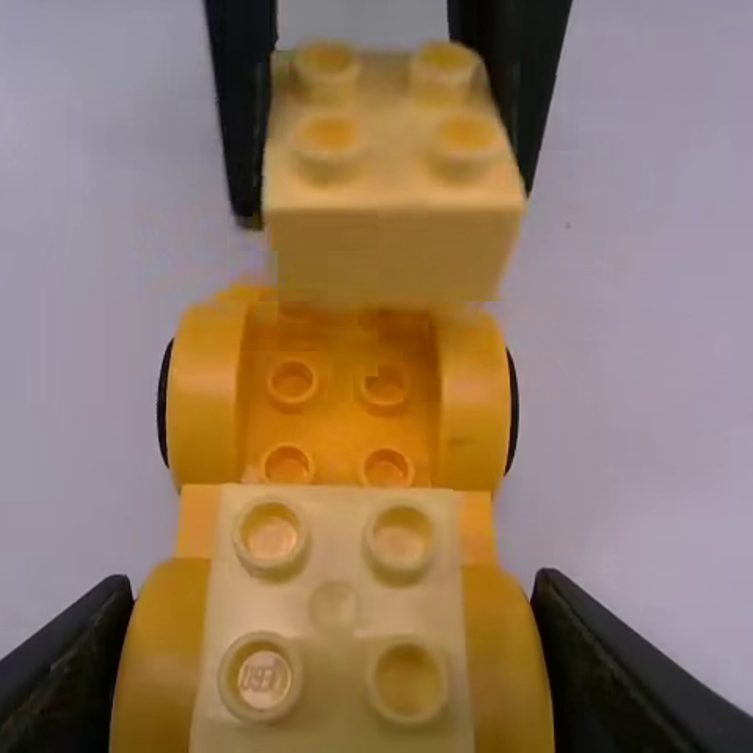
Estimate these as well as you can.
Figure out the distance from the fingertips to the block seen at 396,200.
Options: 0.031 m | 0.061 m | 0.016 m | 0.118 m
0.061 m

